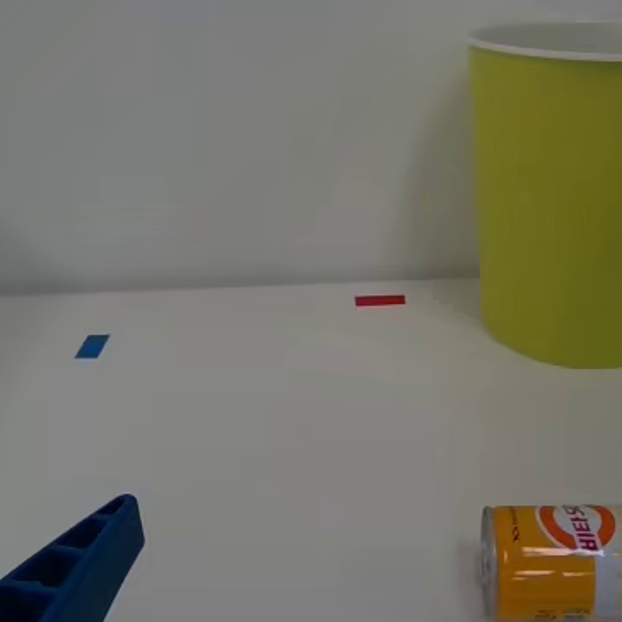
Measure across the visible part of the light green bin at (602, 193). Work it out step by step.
Real size ≈ 28.1 cm
Edges: (615, 367), (621, 23)
Apparent size = √((621 - 615)² + (367 - 23)²) = 344 px
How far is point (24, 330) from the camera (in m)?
0.577
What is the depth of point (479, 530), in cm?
37.4
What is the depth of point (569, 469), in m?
0.416
